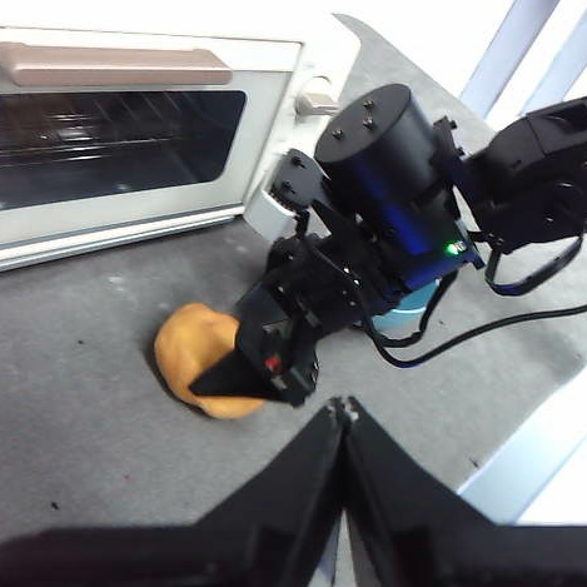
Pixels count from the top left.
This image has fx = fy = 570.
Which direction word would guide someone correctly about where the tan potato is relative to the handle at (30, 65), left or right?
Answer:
Right.
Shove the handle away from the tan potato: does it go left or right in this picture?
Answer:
Left.
